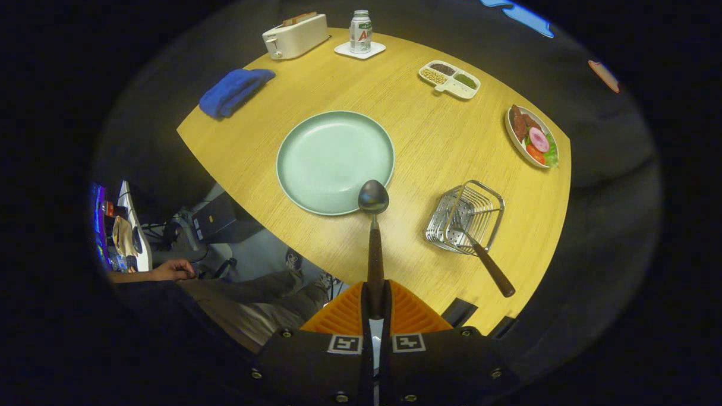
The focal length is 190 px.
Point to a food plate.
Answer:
(531,137)

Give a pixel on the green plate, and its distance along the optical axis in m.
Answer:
(320, 158), 0.344 m

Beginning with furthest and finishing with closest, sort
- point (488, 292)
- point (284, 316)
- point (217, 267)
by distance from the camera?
point (217, 267) > point (284, 316) > point (488, 292)

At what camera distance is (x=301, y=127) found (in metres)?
0.33

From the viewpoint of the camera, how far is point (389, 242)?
1.047ft

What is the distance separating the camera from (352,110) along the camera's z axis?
373mm

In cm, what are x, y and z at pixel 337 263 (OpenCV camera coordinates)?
(-4.1, 11.8, 31.5)

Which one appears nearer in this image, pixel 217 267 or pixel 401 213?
pixel 401 213

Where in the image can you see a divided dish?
(450, 79)

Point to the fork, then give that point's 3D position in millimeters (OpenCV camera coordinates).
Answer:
(486, 262), at (135, 73, 169)

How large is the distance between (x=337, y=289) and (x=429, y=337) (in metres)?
1.17

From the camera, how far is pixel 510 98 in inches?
14.68

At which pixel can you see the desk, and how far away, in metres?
(427, 134), 0.355 metres

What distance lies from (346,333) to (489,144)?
457 millimetres

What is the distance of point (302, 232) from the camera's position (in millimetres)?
328

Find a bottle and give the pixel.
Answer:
(361, 31)

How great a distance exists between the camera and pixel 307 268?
106.6 cm

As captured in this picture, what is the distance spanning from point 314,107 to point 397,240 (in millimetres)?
362

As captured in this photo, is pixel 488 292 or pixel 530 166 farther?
pixel 530 166

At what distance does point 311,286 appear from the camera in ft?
2.86

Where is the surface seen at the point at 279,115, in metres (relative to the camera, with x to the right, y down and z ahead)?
(-0.188, -0.229, 0.374)

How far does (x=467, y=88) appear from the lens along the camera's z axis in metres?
0.36

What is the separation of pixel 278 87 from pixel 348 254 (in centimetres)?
49.6
